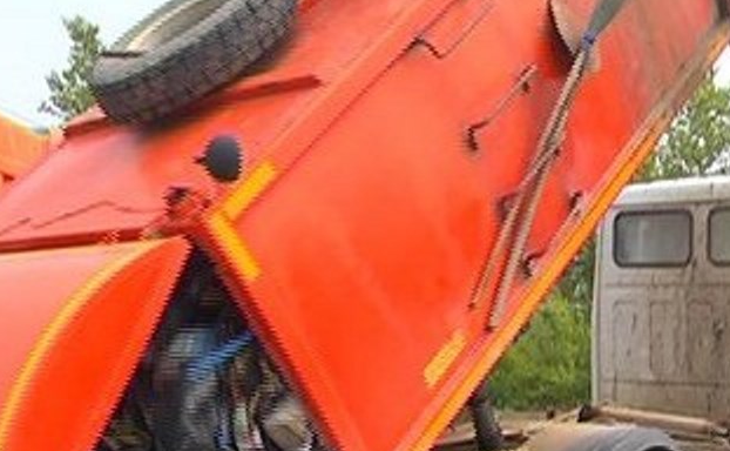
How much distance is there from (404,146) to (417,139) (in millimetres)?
68

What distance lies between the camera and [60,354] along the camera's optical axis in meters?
3.72

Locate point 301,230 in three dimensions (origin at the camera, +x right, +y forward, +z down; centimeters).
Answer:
(-19, 418, 2)

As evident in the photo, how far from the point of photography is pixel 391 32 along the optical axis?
4.58 meters

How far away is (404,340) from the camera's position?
14.5ft

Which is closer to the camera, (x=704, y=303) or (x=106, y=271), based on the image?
(x=106, y=271)

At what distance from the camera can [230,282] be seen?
4.01m

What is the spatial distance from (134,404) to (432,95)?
4.67 ft

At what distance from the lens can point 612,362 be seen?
7.75m

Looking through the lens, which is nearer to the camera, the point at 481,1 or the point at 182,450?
the point at 182,450

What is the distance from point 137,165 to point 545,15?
1600 millimetres

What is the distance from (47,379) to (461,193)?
1.60 m

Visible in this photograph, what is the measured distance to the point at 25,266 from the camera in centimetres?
428

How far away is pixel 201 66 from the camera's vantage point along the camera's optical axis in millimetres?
4566

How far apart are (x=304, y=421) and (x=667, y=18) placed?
2.53 m

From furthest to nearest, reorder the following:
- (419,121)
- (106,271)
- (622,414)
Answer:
(622,414)
(419,121)
(106,271)

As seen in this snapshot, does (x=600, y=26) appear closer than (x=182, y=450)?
No

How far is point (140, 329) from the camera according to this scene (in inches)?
152

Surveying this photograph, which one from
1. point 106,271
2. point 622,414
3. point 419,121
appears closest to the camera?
point 106,271

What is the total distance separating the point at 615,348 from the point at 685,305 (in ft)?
1.56

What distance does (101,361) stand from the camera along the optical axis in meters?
3.80

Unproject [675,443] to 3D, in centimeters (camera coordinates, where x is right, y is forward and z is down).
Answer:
(134, 610, 94)

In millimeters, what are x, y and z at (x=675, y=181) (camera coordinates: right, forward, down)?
(1727, 7829, -245)
